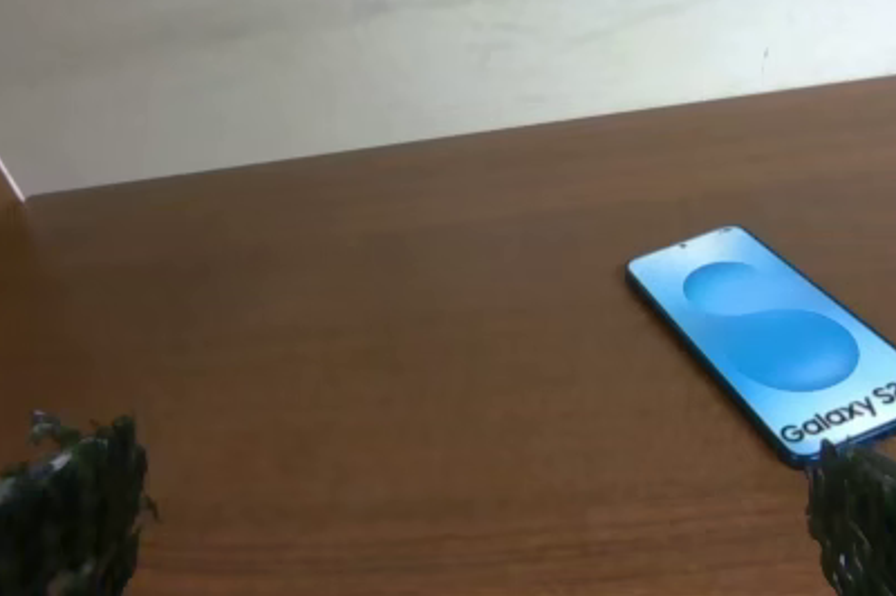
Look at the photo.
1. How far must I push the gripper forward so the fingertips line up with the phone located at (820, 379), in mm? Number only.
180
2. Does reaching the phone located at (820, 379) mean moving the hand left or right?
right
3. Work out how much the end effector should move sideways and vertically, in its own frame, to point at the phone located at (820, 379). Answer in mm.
right: 142 and down: 127
